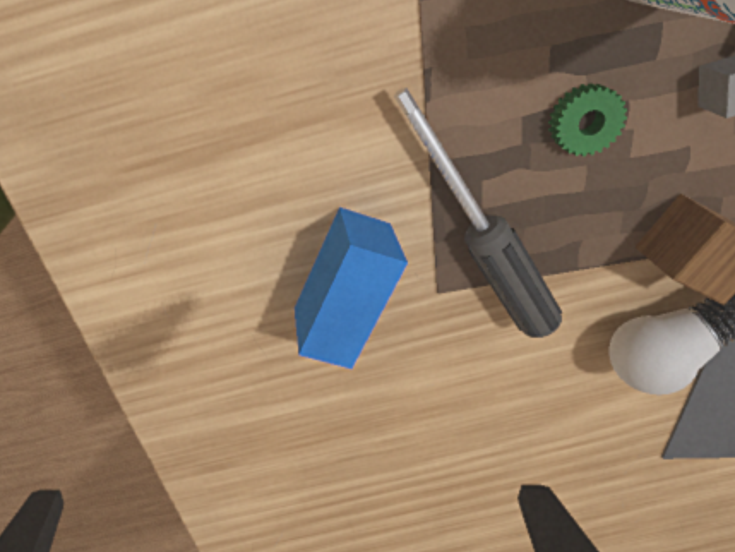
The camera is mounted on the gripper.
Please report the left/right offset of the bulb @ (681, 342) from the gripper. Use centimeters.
Roughly 20.2cm right.

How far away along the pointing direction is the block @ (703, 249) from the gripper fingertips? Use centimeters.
That'd be 14.7cm.

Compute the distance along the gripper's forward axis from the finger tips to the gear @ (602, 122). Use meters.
0.175m or so.

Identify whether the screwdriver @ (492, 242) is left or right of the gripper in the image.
Right.

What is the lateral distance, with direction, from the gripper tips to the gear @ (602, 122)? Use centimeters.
Around 14.5cm right.

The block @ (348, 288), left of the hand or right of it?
Right!

